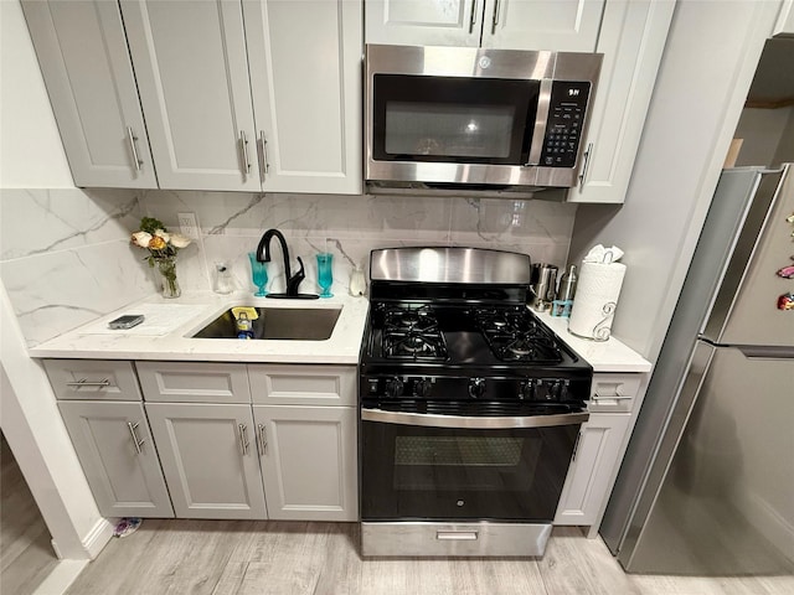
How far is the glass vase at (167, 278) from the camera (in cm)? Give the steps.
Edges: (165, 259), (172, 298)
True size: about 19.6 cm
Apparent size = sqrt((172 - 165)^2 + (298 - 259)^2) = 40 px
Focal length: about 330 px
Depth = focal length * true size / apparent size = 330 * 19.6 / 40 = 161.7 cm
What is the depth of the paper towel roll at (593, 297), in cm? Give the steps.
Edges: (604, 263), (586, 338)
True size: about 30.4 cm
Apparent size = sqrt((604 - 586)^2 + (338 - 263)^2) = 77 px
Depth = focal length * true size / apparent size = 330 * 30.4 / 77 = 130.3 cm
